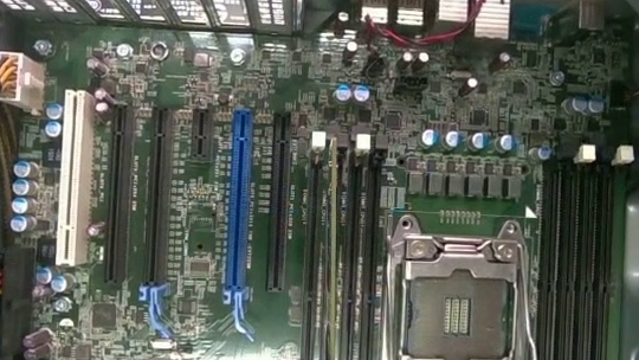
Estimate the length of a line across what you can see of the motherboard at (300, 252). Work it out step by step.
Actual size ≈ 30.5 cm
Edges: (37, 254), (620, 250)
Size in the image = √((620 − 37)² + (254 − 250)²) = 583 px
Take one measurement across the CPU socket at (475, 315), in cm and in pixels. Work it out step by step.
Actual size ≈ 7.8 cm
Edges: (382, 310), (529, 318)
Size in the image = √((529 − 382)² + (318 − 310)²) = 147 px
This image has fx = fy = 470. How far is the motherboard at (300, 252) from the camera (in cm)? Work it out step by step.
Distance = focal length × actual size / size in the image = 470 × 30.5 / 583 = 24.6 cm
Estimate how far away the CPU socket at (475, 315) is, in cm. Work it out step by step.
Distance = focal length × actual size / size in the image = 470 × 7.8 / 147 = 24.9 cm
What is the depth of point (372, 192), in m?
0.242
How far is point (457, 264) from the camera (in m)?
0.241
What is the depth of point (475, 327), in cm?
24.2
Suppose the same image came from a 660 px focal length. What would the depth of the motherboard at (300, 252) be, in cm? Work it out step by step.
Distance = focal length × actual size / size in the image = 660 × 30.5 / 583 = 34.5 cm
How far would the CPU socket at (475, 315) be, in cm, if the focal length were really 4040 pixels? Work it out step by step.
Distance = focal length × actual size / size in the image = 4040 × 7.8 / 147 = 214.4 cm
